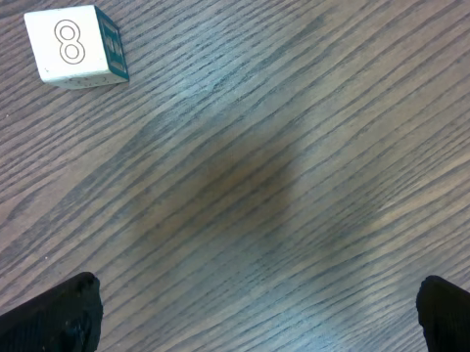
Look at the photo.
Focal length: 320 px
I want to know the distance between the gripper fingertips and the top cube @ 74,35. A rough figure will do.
14 centimeters.

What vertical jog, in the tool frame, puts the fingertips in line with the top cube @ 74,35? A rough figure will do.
Up: 7 centimeters.

